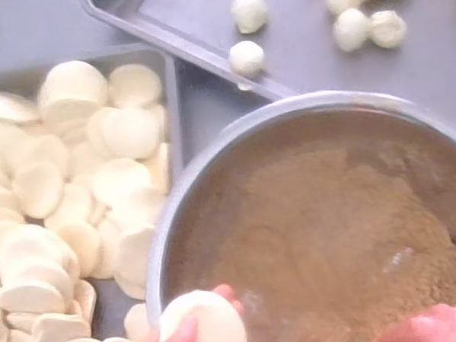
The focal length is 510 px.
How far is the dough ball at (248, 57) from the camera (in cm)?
68.2
